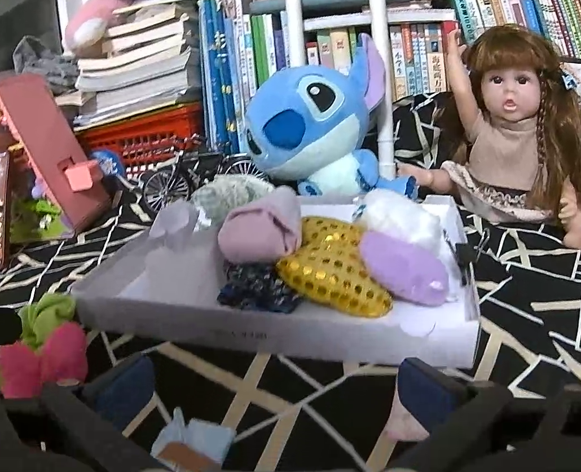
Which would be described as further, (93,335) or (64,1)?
(64,1)

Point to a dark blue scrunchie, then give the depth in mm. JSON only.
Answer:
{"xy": [255, 290], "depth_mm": 297}

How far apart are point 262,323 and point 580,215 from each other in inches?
13.44

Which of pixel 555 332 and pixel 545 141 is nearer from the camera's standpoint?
pixel 555 332

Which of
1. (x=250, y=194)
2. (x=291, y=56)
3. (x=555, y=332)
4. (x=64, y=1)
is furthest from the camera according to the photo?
(x=64, y=1)

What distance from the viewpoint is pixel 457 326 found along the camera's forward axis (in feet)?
0.725

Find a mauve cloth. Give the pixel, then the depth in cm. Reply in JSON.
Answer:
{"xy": [262, 232], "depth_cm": 28.9}

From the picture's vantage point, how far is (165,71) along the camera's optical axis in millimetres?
529

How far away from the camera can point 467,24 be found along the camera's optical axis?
470 mm

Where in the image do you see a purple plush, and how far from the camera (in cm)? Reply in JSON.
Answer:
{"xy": [403, 267], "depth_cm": 26.8}

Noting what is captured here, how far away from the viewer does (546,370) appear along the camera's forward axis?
0.215 metres

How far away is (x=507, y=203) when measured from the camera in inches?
16.86

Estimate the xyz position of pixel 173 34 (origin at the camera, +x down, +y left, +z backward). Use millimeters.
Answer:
(-293, 166, -542)

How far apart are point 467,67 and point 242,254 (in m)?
0.322

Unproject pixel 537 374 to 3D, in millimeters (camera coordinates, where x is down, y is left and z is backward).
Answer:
(82, -152, -215)

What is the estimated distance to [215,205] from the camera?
35.2cm

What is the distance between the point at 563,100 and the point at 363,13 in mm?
273

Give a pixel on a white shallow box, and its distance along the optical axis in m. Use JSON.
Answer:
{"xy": [285, 335], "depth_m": 0.256}

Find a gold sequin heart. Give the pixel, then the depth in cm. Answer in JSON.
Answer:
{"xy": [335, 273], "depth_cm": 27.3}

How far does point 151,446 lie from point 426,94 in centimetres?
47.2

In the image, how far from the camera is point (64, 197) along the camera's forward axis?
519mm

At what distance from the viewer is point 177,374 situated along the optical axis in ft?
0.843
